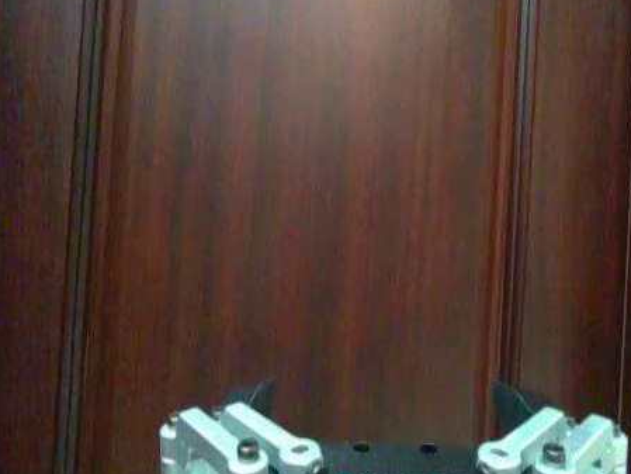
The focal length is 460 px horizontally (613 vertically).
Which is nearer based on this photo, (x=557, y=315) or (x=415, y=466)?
(x=415, y=466)

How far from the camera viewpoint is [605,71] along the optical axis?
1.540ft

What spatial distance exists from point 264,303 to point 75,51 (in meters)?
0.247

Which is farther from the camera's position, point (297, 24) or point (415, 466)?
point (297, 24)

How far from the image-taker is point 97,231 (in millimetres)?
446

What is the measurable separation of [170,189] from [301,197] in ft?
0.404

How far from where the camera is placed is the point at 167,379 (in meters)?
0.446

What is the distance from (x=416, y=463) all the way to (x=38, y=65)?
1.488ft

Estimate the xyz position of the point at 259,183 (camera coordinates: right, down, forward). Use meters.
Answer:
(-0.053, -0.039, 0.454)

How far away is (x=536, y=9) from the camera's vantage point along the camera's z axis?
0.469m

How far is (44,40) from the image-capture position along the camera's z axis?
1.461 ft

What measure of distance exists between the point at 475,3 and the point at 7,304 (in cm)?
49.9

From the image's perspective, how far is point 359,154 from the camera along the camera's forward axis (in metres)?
0.458

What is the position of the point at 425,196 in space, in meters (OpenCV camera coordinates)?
(0.113, -0.031, 0.460)

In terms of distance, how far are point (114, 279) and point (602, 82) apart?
52.1 centimetres

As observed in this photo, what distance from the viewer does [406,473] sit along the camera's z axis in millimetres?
125

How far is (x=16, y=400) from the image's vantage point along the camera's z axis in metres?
0.436

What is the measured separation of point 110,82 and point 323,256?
9.22 inches

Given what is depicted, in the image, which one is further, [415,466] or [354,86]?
[354,86]

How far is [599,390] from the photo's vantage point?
17.96 inches

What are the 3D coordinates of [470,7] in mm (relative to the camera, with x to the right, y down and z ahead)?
(163, -180, 468)
